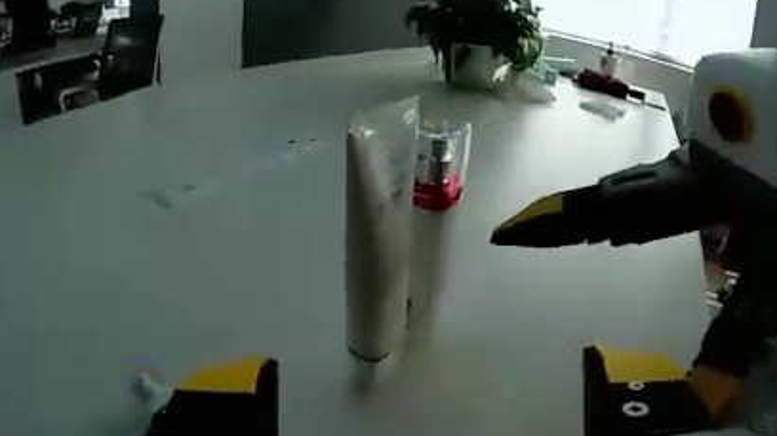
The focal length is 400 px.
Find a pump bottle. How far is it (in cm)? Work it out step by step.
Location: (438, 166)
Edges: (438, 211), (444, 125)
Span in pixels = sqrt((444 - 438)^2 + (211 - 125)^2) = 86 px
Actual span ≈ 5.1 cm
Depth = focal length * actual span / span in pixels = 400 * 5.1 / 86 = 23.7 cm
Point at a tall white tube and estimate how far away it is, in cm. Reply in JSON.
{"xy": [379, 229], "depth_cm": 18.9}
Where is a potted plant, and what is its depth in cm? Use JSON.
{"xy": [477, 27], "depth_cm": 102.9}
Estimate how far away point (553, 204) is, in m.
0.220
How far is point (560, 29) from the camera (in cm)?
234.3
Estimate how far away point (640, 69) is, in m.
2.115
